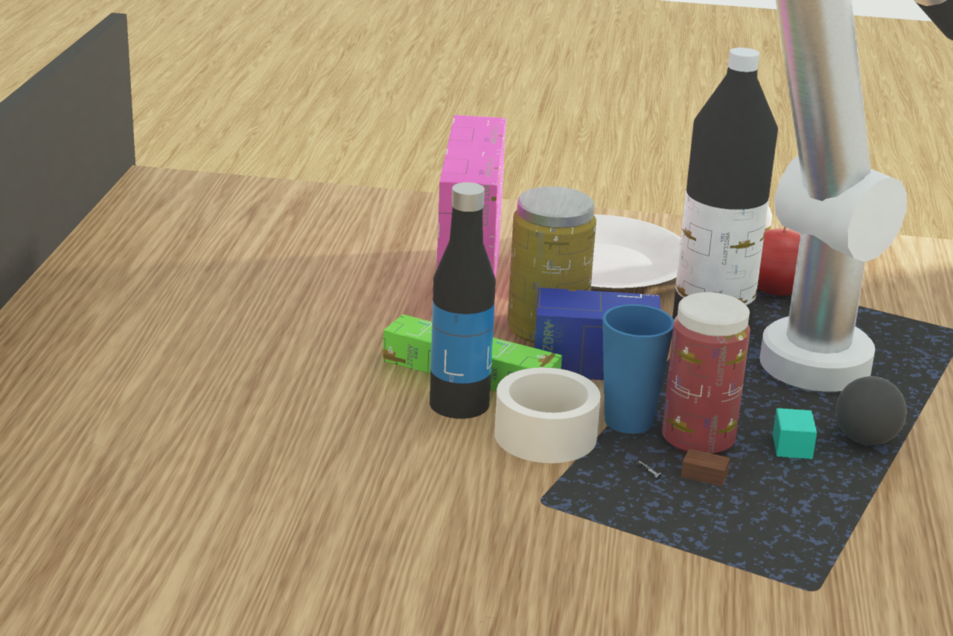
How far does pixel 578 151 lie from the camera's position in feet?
15.110

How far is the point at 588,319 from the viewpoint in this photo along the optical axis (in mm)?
1611

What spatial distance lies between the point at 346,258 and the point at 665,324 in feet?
1.599

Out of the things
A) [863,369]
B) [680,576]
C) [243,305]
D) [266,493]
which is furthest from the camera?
[243,305]

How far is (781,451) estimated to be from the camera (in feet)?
4.981

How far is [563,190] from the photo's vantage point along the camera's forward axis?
1.699m

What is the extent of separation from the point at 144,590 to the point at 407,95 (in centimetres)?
379.7

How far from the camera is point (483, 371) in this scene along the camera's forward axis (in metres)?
1.548

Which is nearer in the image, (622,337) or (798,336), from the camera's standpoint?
(622,337)

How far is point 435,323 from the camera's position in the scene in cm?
153.2

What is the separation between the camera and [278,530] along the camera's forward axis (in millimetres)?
1380

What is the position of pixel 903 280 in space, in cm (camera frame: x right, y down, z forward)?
(50.7, -4.5, 189.2)

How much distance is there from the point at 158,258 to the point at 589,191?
8.481 feet

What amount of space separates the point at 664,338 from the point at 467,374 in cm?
19.3

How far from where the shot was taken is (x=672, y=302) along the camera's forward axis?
181.2 centimetres

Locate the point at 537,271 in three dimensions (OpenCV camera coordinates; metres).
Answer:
(0.063, -0.049, 1.666)

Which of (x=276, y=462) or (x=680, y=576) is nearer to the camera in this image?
(x=680, y=576)

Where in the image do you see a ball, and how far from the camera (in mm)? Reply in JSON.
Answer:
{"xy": [871, 410], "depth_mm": 1508}
